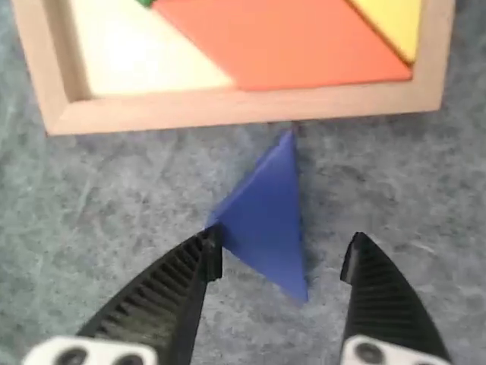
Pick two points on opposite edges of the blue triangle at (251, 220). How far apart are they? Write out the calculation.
Physical size: about 3.3 cm
Edge pixels: (207, 224), (300, 216)
Size in pixels = sqrt((300 - 207)^2 + (224 - 216)^2) = 93 px
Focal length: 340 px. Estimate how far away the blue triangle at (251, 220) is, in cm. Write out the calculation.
Depth = focal length * physical size / size in pixels = 340 * 3.3 / 93 = 12.1 cm
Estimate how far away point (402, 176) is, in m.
0.118
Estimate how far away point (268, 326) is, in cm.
14.2
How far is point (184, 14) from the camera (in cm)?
9.3
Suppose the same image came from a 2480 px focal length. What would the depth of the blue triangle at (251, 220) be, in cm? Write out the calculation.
Depth = focal length * physical size / size in pixels = 2480 * 3.3 / 93 = 88.0 cm
